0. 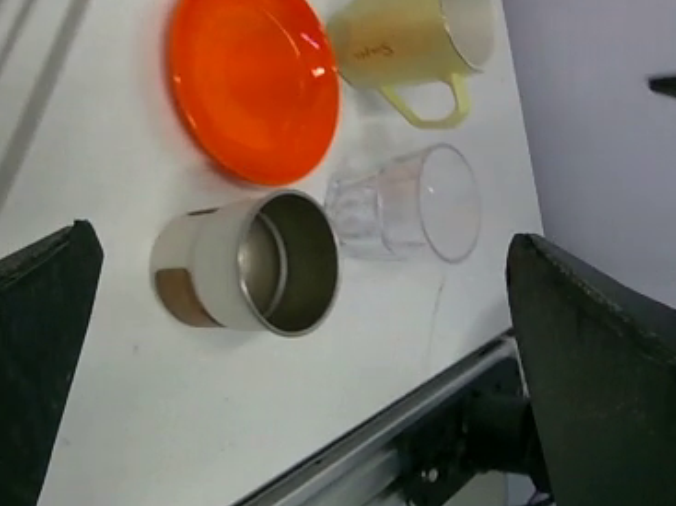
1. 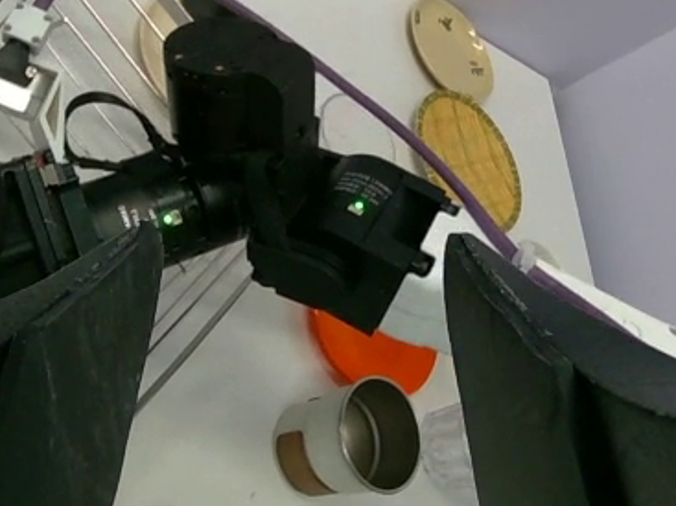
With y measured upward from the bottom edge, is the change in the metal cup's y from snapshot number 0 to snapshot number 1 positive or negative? Negative
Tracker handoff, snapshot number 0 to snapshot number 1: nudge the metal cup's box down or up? Down
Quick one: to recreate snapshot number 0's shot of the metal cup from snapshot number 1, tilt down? Yes
